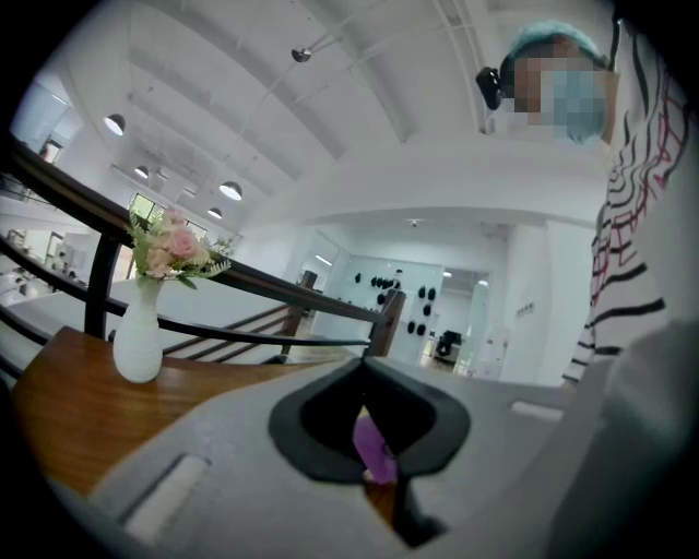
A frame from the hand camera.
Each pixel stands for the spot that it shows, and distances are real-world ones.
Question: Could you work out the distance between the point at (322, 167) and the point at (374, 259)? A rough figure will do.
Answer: They're about 2.8 metres apart.

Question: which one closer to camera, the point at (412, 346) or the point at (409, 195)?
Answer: The point at (409, 195), by the look of it.

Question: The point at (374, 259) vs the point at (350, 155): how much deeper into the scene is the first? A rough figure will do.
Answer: 1.4 metres behind.

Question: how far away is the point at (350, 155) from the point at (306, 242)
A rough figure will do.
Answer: About 2.3 metres apart.

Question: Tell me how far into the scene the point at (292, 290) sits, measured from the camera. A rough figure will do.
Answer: It's 0.7 metres away.

